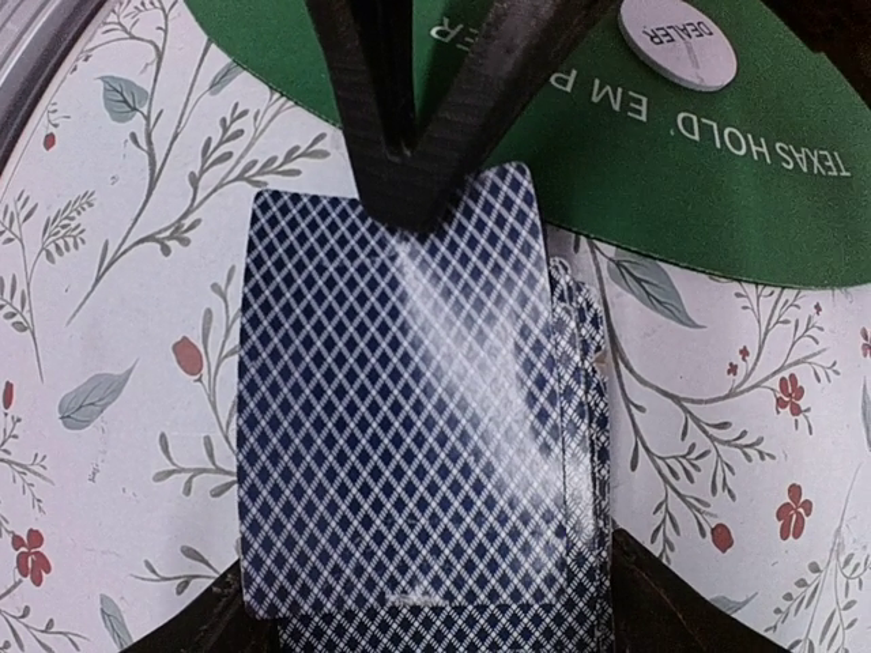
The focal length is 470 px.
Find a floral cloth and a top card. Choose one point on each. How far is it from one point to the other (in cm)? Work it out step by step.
Floral cloth: at (109, 204), depth ~ 11.0 cm
Top card: at (395, 407), depth ~ 7.8 cm
Gap across the image ~ 10.2 cm
Depth gap = 11.0 - 7.8 = 3.2 cm
Straight-line distance = sqrt(gap across the image**2 + depth gap**2) = sqrt(10.2**2 + 3.2**2) = 10.7 cm
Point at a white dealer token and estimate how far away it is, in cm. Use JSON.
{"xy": [677, 41], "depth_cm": 12.6}
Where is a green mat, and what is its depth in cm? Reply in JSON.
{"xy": [815, 204], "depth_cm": 12.0}
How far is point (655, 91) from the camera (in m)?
0.12
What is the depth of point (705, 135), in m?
0.12
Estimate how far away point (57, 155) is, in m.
0.11
